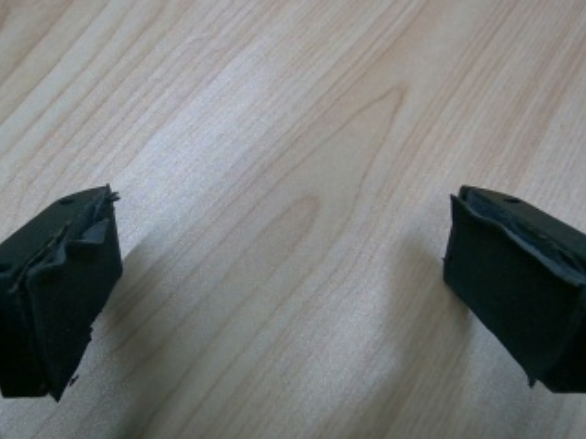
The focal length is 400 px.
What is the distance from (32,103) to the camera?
0.372ft

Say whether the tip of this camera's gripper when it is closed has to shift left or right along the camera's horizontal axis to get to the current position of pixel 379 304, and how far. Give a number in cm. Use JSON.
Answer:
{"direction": "right", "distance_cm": 2.1}

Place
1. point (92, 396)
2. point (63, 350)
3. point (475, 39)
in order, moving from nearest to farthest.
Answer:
1. point (63, 350)
2. point (92, 396)
3. point (475, 39)

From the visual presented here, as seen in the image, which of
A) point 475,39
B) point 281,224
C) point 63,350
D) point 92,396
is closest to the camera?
point 63,350

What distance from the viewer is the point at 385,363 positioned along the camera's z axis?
93mm

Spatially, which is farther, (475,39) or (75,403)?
(475,39)

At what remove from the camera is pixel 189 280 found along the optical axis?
3.80 inches

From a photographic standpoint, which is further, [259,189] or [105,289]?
[259,189]

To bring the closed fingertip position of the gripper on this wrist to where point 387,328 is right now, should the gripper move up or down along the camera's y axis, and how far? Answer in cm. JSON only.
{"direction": "down", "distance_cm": 2.4}

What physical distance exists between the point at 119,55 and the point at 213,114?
39mm

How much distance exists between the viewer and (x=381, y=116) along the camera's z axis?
122 millimetres

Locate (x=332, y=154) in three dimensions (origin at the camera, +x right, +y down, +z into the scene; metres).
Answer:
(0.011, -0.019, 0.115)

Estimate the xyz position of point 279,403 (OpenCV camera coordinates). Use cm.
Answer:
(-0.3, 4.0, 8.7)

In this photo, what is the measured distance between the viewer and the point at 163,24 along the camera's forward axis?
0.131 m

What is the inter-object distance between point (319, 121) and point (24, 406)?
4.06 inches

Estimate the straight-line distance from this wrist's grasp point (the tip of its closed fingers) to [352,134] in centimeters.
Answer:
3.3

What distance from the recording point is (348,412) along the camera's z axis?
88mm

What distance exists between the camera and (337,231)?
0.346 feet

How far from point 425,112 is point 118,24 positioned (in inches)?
4.13

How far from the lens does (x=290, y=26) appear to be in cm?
13.5

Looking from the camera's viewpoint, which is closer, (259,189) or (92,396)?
(92,396)

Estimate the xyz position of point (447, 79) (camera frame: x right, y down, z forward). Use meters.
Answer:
(0.049, -0.044, 0.131)

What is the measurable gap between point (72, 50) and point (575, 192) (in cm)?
15.8

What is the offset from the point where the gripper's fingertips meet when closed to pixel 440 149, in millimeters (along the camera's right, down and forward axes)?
(43, -22, 7)

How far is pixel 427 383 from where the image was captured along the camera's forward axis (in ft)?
0.302

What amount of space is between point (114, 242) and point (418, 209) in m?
0.078

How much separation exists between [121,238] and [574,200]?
12.3cm
